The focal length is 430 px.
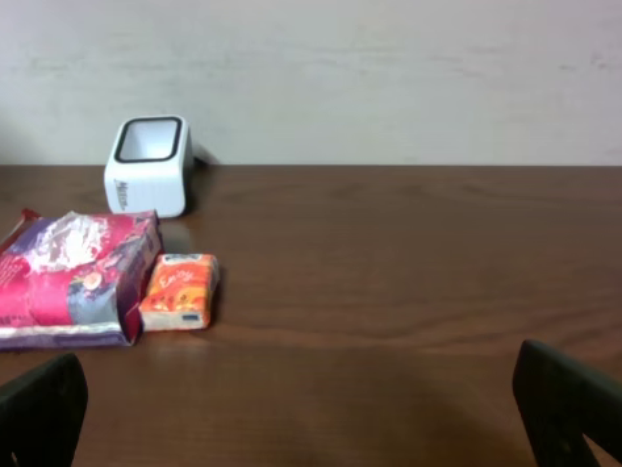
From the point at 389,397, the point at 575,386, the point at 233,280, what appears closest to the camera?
the point at 575,386

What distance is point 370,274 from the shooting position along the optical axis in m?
0.395

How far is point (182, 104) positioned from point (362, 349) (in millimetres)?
421

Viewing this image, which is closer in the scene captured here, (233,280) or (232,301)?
(232,301)

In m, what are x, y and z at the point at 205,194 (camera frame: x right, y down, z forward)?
(-0.135, -0.051, 0.541)

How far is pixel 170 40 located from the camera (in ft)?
1.726

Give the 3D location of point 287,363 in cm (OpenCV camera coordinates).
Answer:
(-1.7, 9.4, 30.7)

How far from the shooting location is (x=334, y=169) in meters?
0.599

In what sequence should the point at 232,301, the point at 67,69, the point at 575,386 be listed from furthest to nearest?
the point at 67,69 → the point at 232,301 → the point at 575,386

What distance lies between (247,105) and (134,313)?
1.140 feet

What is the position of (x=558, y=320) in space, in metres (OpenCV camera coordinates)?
(0.194, 0.068, 0.344)

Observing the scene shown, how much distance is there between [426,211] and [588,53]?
0.276m

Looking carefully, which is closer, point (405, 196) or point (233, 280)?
point (233, 280)

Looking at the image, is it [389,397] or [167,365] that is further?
[167,365]

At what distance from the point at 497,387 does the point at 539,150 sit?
411 millimetres

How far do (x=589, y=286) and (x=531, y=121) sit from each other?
272 millimetres

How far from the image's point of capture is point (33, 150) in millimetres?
617

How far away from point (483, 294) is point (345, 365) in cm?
14.5

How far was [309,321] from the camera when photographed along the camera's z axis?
343 mm

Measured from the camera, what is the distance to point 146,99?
0.568 metres

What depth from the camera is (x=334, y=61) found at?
1.749ft

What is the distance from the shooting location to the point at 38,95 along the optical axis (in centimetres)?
57.1

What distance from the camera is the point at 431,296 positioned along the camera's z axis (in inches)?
14.55
